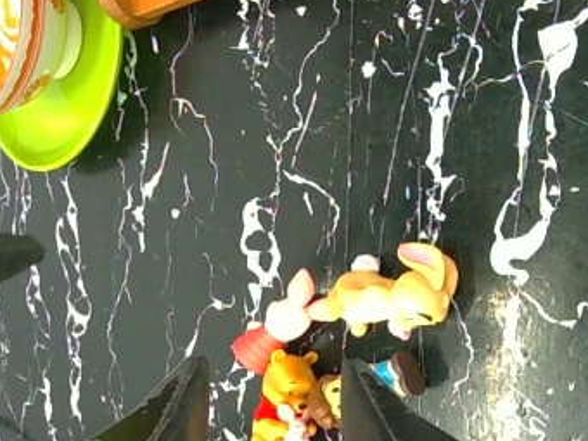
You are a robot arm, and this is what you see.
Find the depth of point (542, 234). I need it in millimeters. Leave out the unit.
252
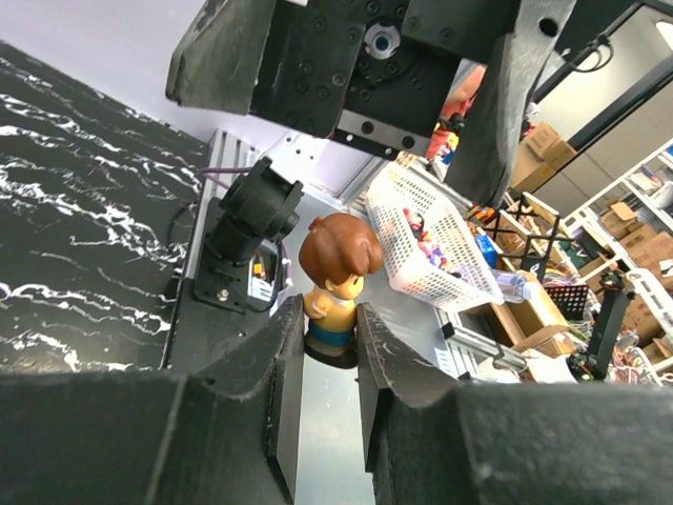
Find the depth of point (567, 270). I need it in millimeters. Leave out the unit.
3126
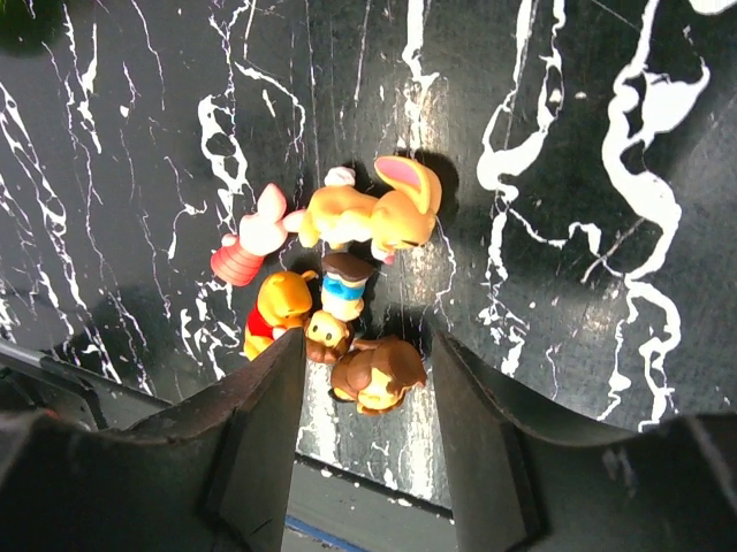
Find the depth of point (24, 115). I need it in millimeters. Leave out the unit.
261
